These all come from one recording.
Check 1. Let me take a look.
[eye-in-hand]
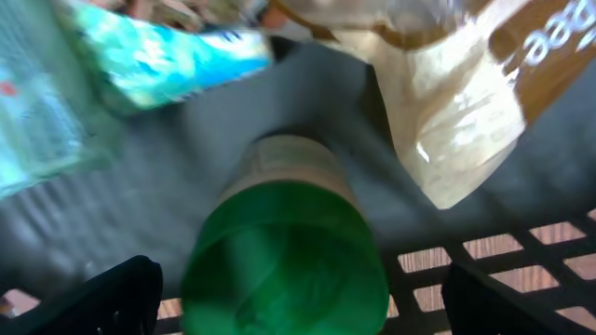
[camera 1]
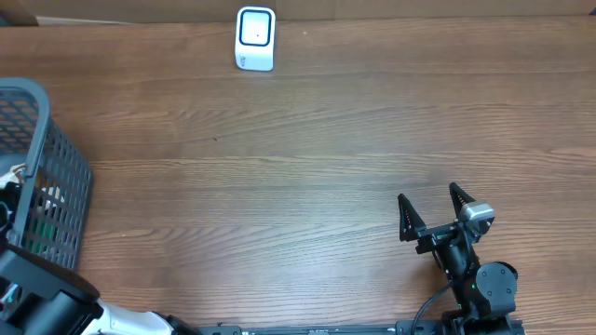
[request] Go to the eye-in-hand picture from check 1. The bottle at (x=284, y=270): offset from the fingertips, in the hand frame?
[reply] Travel 3 mm to the left, 13 mm up and 11 mm back.
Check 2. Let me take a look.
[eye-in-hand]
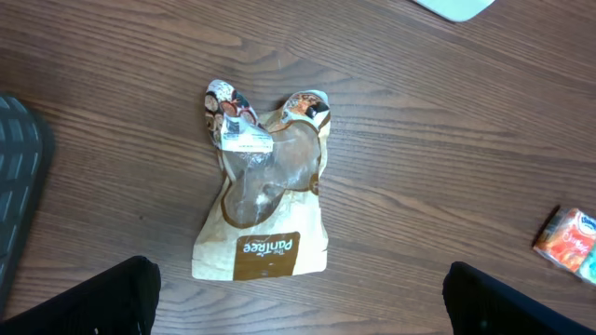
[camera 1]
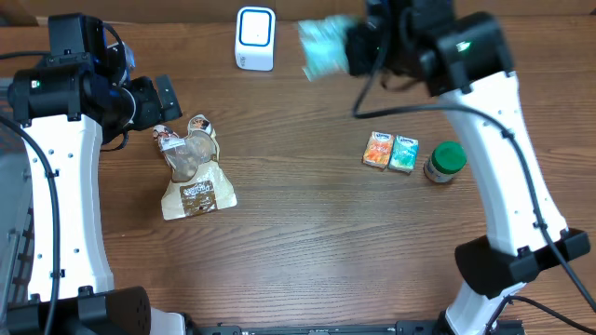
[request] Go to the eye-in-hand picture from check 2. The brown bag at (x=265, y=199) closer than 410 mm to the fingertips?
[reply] Yep
